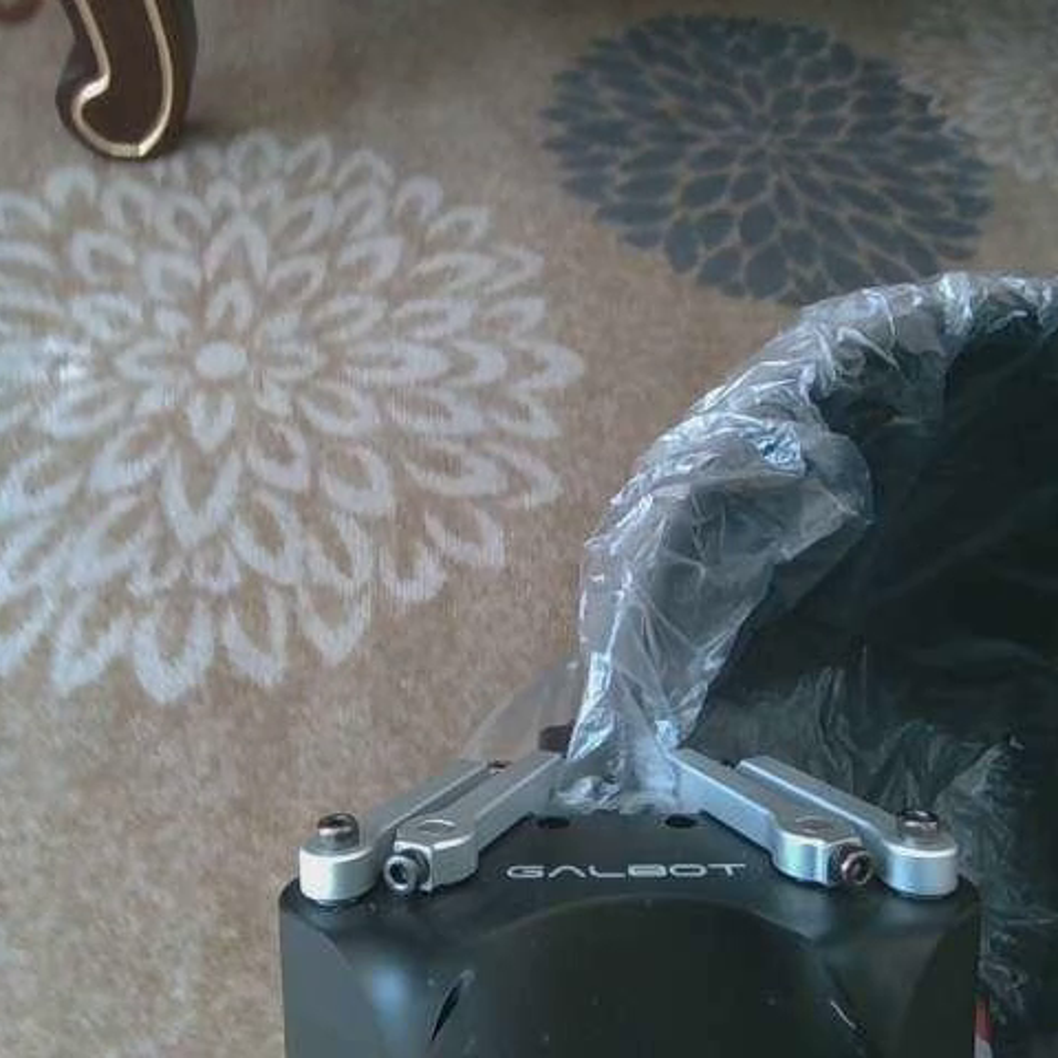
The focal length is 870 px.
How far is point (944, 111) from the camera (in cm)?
77.1
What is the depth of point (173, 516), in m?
0.487
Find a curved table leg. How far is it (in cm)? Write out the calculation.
Pixel: (124, 87)
Edge pixels: (60, 79), (190, 79)
Apparent span = 190 - 60 = 130 px
Actual span ≈ 8.7 cm
Depth = focal length · actual span / apparent span = 870 · 8.7 / 130 = 58.2 cm
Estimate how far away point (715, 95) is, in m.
0.743
